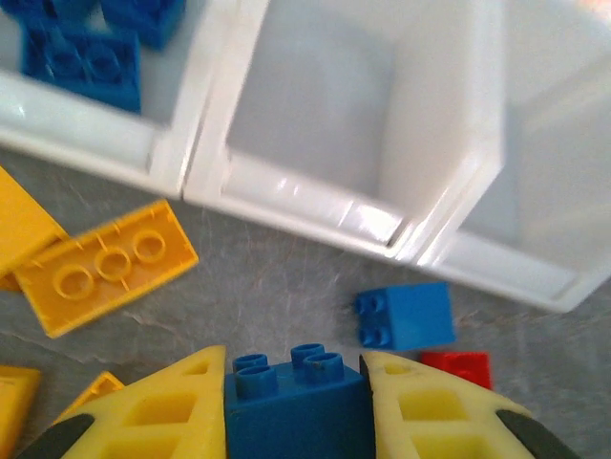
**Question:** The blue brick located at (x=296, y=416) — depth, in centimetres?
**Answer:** About 7.6 cm.

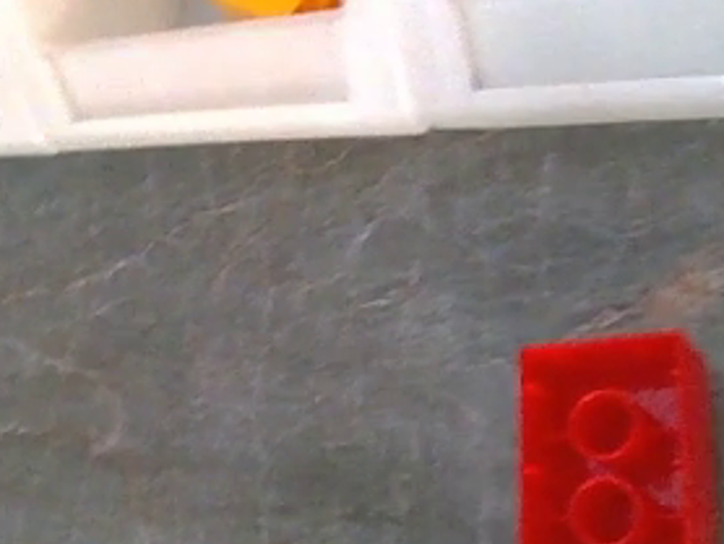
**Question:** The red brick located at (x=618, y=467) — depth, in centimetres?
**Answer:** About 18.3 cm.

